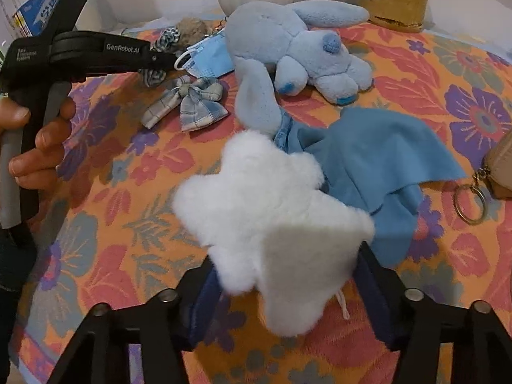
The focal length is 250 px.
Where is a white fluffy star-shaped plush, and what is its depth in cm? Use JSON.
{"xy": [269, 215], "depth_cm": 10.3}
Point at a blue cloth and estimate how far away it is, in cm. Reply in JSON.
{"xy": [377, 160], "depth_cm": 12.8}
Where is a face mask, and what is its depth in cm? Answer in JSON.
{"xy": [209, 60], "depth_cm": 20.6}
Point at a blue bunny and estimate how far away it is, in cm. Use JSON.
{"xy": [297, 54], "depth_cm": 17.1}
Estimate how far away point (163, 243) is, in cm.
13.6
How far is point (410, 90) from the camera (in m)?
0.189
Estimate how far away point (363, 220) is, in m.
0.114
